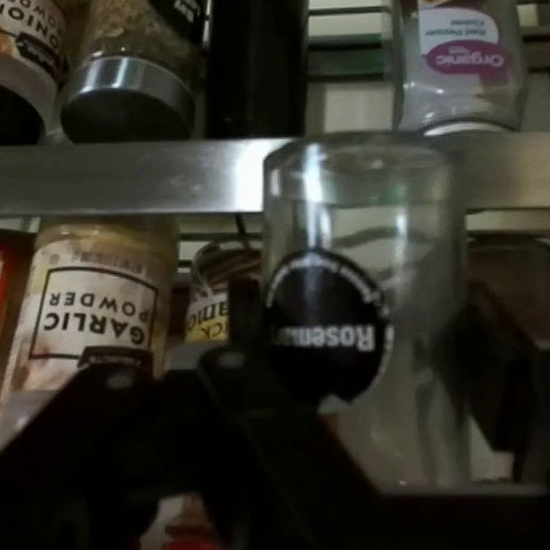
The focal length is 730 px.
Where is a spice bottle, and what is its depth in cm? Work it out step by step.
Position in the image: (130, 85)
Opposite edges: (86, 29), (202, 41)
Apparent span = √((202 − 86)² + (41 − 29)²) = 117 px
Actual span ≈ 4.0 cm
Distance = focal length × actual span ÷ apparent span = 730 × 4.0 ÷ 117 = 25.0 cm
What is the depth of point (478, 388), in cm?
14.6
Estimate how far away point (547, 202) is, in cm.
18.5
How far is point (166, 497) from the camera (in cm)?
12.1
